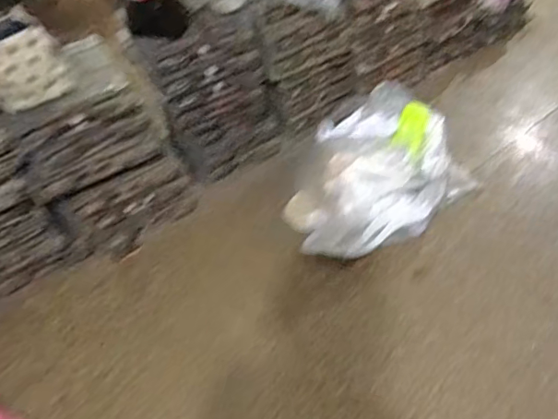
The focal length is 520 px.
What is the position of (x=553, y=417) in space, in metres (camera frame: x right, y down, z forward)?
(0.730, 0.552, 1.291)

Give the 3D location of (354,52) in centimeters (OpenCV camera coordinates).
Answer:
(30.2, -61.4, 198.9)

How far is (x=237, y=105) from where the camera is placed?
6.438 ft

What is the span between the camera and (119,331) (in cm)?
179.3

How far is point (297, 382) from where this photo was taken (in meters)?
1.512

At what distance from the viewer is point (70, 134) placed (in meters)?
1.629

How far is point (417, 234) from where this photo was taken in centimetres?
173.8

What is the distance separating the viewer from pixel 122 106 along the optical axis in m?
1.611

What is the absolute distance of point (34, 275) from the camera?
1.914 meters

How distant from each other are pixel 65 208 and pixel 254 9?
88.2 centimetres

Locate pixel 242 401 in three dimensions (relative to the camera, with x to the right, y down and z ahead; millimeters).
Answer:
(-94, 541, 1507)

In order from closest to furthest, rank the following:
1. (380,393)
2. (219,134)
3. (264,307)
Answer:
(380,393) < (264,307) < (219,134)

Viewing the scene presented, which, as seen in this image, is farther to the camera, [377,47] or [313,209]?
[377,47]

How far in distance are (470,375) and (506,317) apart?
22.3 cm

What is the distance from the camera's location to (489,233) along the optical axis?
1.690 metres

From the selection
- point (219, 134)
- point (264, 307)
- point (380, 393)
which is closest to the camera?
point (380, 393)

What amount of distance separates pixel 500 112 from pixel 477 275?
2.877 feet

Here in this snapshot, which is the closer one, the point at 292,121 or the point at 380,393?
the point at 380,393

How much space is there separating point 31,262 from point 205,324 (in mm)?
633

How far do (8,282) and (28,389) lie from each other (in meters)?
0.375

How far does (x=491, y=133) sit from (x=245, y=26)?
42.68 inches

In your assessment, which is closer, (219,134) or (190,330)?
(190,330)

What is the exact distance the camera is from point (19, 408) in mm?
1654
